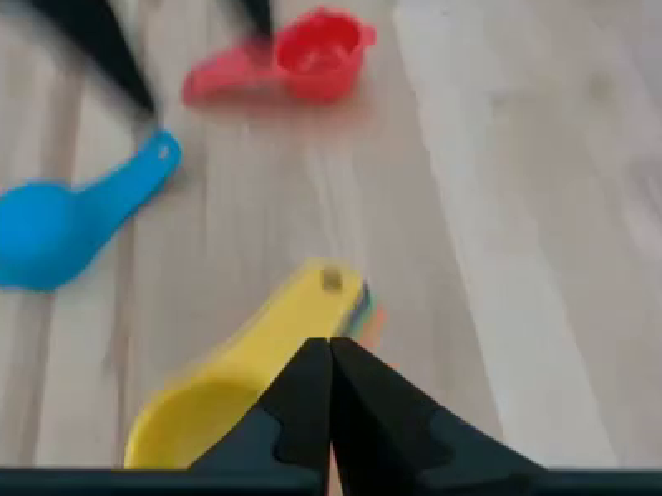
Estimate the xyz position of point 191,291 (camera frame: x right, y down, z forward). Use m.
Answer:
(-0.079, 0.024, 0.297)

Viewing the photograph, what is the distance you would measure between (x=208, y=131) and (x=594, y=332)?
25.3 cm

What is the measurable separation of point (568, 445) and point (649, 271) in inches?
4.04

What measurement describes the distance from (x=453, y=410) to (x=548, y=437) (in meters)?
0.04

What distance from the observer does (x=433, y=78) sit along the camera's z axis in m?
0.36

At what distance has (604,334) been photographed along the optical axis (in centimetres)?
27.6

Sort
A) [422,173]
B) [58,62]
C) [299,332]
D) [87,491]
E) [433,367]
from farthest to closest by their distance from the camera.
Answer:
[58,62] > [422,173] > [433,367] > [299,332] > [87,491]

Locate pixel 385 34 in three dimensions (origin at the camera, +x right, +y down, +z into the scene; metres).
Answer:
(0.037, -0.149, 0.388)

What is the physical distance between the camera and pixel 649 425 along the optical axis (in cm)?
25.3

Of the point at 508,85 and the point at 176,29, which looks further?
the point at 176,29

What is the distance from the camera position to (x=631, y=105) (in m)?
0.34

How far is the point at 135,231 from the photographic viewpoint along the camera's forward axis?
31.8 centimetres

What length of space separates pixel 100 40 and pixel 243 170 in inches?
6.88

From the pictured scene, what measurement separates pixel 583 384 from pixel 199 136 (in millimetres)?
262

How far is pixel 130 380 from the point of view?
0.894ft

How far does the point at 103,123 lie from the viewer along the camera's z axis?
0.36m

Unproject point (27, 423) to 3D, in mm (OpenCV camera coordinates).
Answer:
(-159, 92, 263)

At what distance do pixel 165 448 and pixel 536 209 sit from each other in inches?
9.09

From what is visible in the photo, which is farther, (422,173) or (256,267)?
(422,173)

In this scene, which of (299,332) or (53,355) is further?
(53,355)

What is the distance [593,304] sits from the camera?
0.28 meters

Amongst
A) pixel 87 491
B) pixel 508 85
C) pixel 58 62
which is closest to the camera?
pixel 87 491

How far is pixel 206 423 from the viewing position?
0.22 metres
